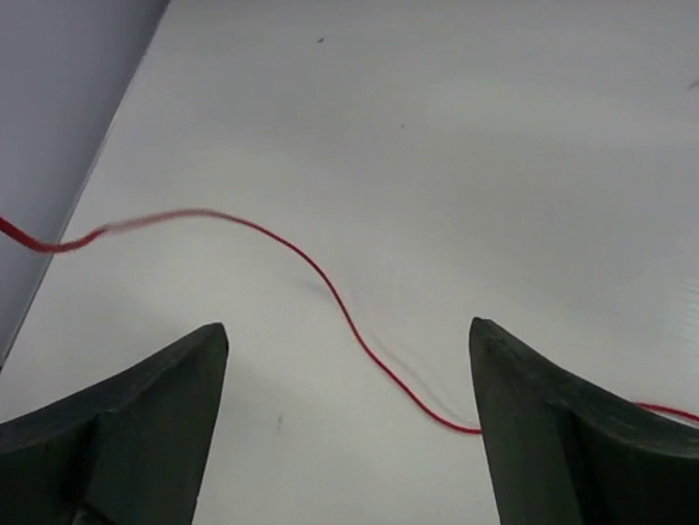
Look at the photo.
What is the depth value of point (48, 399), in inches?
24
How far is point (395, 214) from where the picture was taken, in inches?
17
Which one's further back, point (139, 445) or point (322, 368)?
point (322, 368)
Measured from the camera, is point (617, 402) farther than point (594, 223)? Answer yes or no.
no
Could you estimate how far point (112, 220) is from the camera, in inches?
25
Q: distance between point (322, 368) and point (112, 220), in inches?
14
